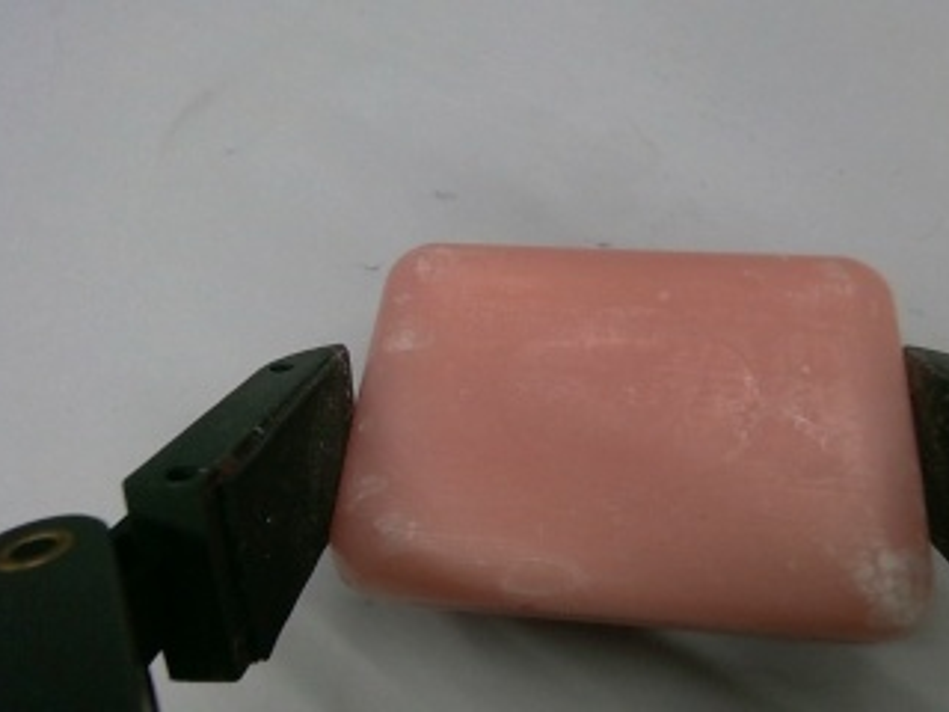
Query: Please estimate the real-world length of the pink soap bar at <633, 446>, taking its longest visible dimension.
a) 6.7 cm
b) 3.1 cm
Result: a
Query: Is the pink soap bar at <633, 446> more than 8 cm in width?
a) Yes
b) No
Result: b
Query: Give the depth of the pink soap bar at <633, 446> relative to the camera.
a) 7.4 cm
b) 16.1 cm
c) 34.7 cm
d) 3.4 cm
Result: a
